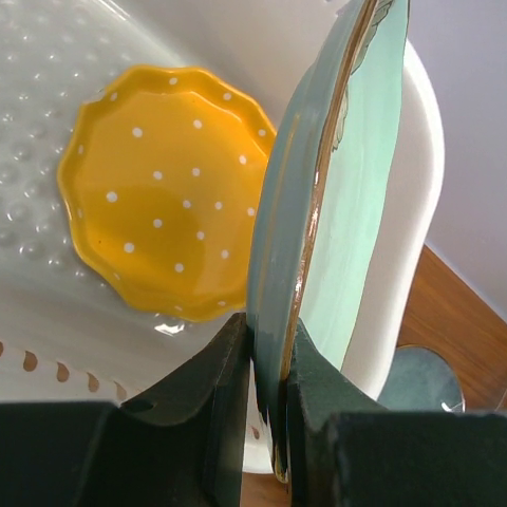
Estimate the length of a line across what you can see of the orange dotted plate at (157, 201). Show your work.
Real size ≈ 18.6 cm
Edge pixels: (138, 310), (181, 67)
Apparent size = √((181 - 138)² + (310 - 67)²) = 247 px
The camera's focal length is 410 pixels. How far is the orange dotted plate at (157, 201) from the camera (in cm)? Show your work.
Distance from the camera = focal length × real size / apparent size = 410 × 18.6 / 247 = 30.9 cm
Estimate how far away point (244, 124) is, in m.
0.356
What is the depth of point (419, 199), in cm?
30.4
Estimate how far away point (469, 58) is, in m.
0.300
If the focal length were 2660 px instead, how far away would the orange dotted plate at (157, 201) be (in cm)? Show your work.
Distance from the camera = focal length × real size / apparent size = 2660 × 18.6 / 247 = 200.3 cm
